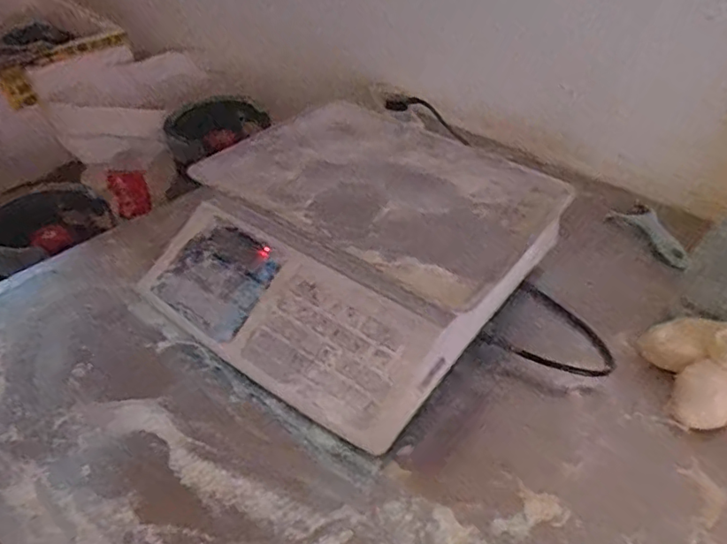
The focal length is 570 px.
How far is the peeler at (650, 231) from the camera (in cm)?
70.7
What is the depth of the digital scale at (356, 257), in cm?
60.5
